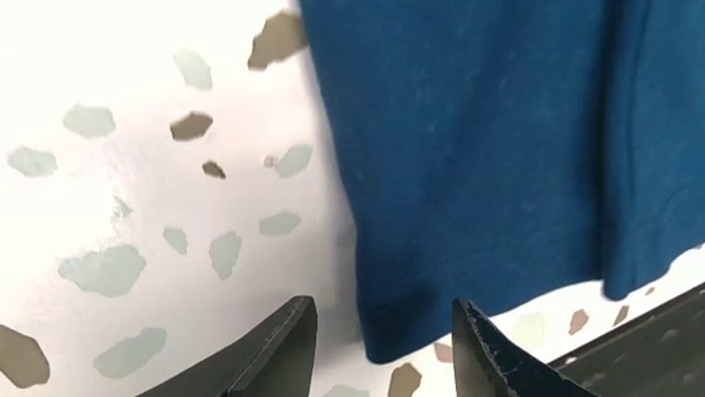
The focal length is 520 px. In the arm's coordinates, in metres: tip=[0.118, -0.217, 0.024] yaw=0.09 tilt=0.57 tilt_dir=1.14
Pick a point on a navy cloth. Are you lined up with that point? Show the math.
Navy cloth: at (577, 86)
Spot straight below the gripper: (371, 289)
Error right in the picture: about 0.068 m
Error up in the picture: about 0.058 m
Picture right, in the arm's axes = (cos(yaw), sin(yaw)) = (cos(0.09), sin(0.09)) = (0.996, 0.090)
Picture up, in the arm's axes = (-sin(yaw), cos(yaw)) = (-0.090, 0.996)
Move = error right * picture right + error up * picture up = 0.068 * (0.996, 0.090) + 0.058 * (-0.090, 0.996) = (0.063, 0.064) m
New position = tip + move = (0.118, -0.217) + (0.063, 0.064) = (0.181, -0.153) m
Distance to move = sqrt(0.063^2 + 0.064^2) = 0.090 m
Lined up (within 0.02 m)? 0.090 >= 0.02, so no
